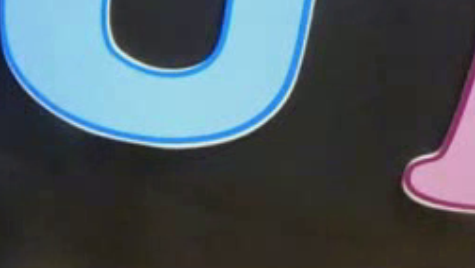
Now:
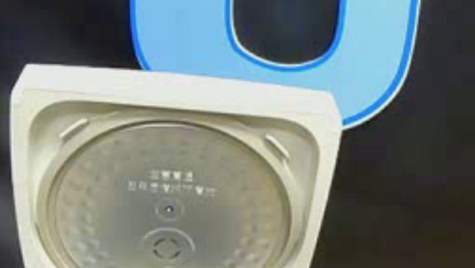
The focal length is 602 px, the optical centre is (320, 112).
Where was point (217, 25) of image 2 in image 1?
[92, 22]
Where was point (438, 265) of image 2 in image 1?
out of view
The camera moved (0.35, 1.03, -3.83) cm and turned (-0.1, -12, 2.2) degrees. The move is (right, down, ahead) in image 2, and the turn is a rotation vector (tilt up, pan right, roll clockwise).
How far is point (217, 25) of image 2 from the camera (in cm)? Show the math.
Same point in image 1: (92, 22)
Lens distortion: too large to triangulate
Depth ~ 57.3 cm
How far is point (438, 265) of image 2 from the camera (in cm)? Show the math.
Same point in image 1: out of view, so can't triangulate
Depth ~ 62.4 cm
